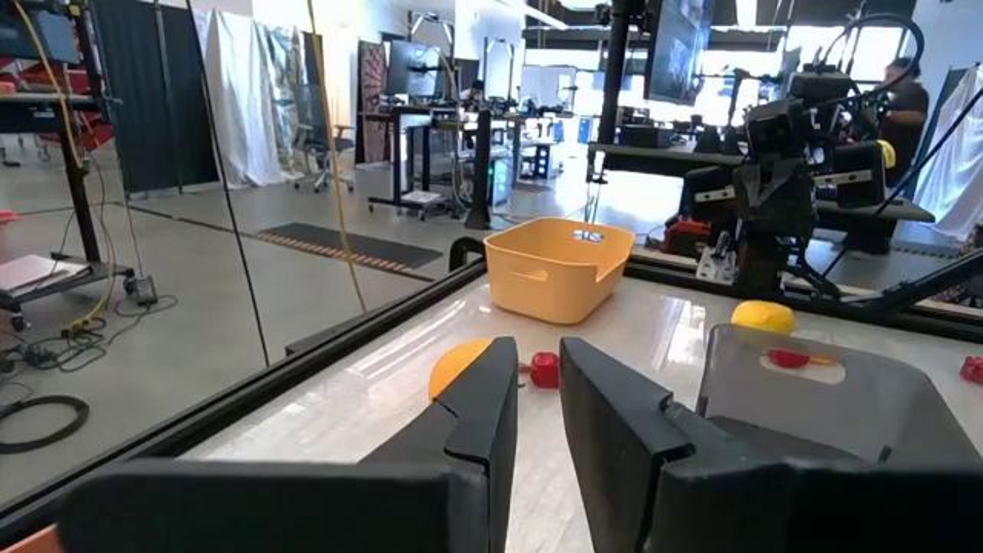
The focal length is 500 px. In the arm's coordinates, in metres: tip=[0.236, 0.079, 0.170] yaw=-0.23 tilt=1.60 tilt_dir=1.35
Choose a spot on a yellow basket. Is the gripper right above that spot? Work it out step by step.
Yellow basket: pixel (564, 283)
Where the gripper would land: below the picture
Gap right in the picture ≈ 0.069 m
Gap up in the picture ≈ 0.422 m
Picture right, in the arm's axes = (cos(yaw), sin(yaw)) = (cos(-0.23), sin(-0.23)) = (0.974, -0.228)
Picture up, in the arm's axes = (-sin(yaw), cos(yaw)) = (0.228, 0.974)
Move = gap right · picture right + gap up · picture up = 0.069 · (0.974, -0.228) + 0.422 · (0.228, 0.974) = (0.163, 0.395) m
Goal = tip + move = (0.236, 0.079) + (0.163, 0.395) = (0.399, 0.474) m
Distance to move = √(0.163² + 0.395²) = 0.427 m
Lined up (within 0.02 m)? 0.427 ≥ 0.02, so no
